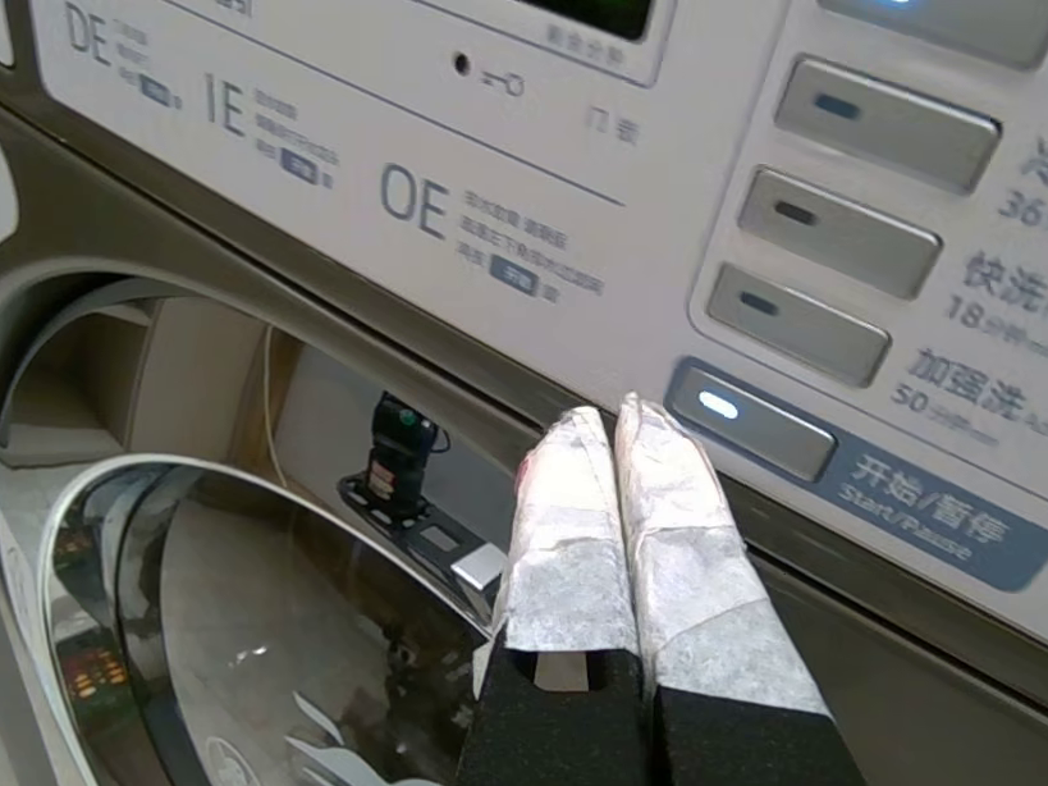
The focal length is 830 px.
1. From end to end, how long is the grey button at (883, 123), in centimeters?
2.9 centimetres.
